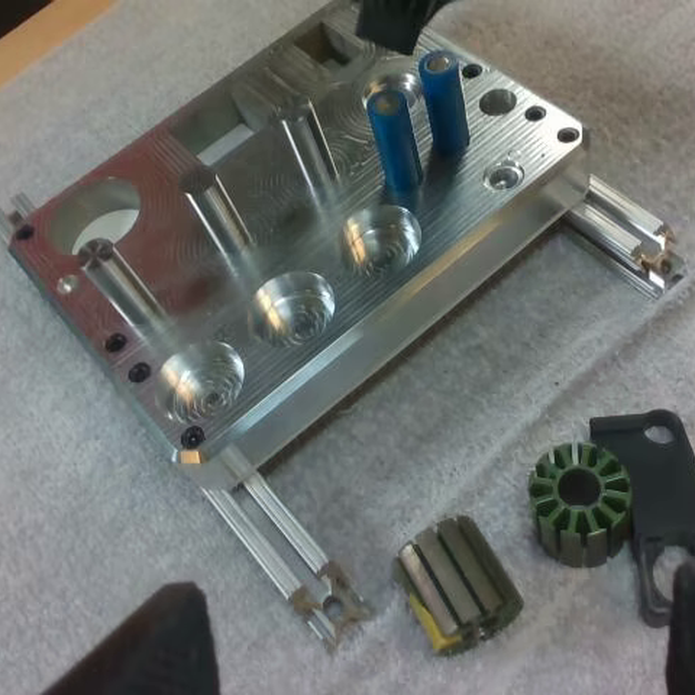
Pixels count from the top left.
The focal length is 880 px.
Which side of the photo, bottom or top, should a crop start from so that the round ribbed metal disc disappears before the cylinder at (388, 109)?
Options: top | bottom
Answer: bottom
If this photo were rotated a quarter turn counterclockwise, would the cylinder at (388, 109) end up below or above the round ribbed metal disc?
Options: above | below
Answer: below
If you numbered the cylinder at (388, 109) and the round ribbed metal disc from left to right, which would get number 1: the round ribbed metal disc or the cylinder at (388, 109)?
Options: the round ribbed metal disc | the cylinder
Answer: the cylinder
Turn the image a quarter turn anticlockwise: which of the round ribbed metal disc or the cylinder at (388, 109) is then nearer the right-hand edge?
Options: the round ribbed metal disc | the cylinder
Answer: the round ribbed metal disc
